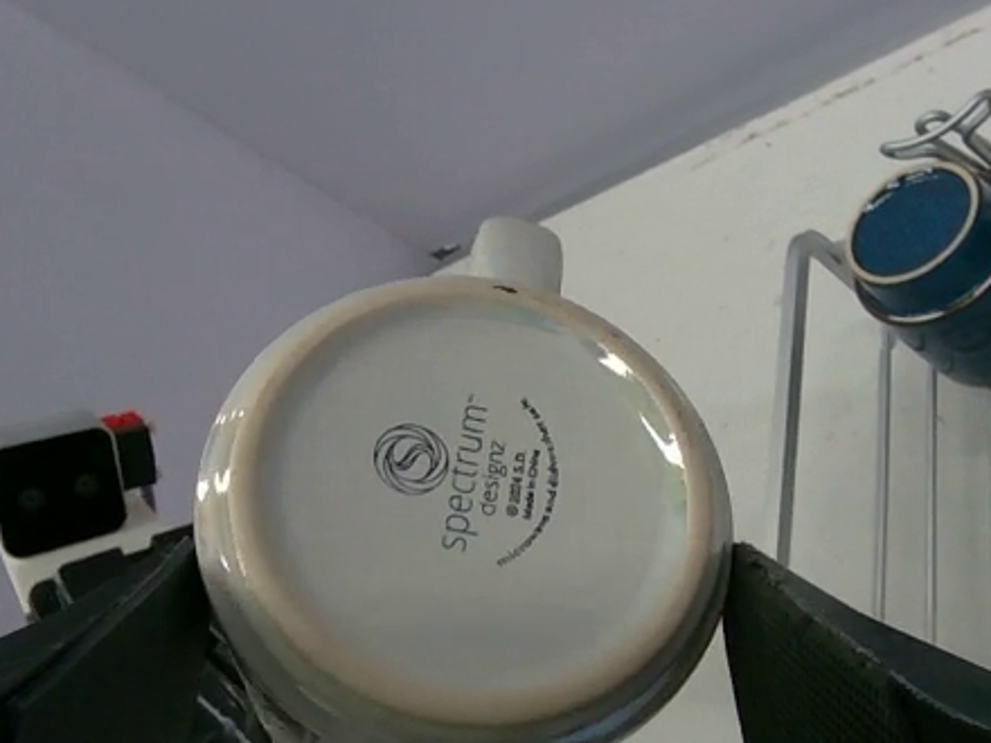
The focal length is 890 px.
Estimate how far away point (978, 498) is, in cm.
39.4
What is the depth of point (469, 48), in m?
0.684
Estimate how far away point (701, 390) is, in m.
0.562
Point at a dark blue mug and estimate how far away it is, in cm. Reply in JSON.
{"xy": [971, 284], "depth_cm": 31.0}
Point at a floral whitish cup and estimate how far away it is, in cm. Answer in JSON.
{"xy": [465, 527], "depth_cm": 12.8}
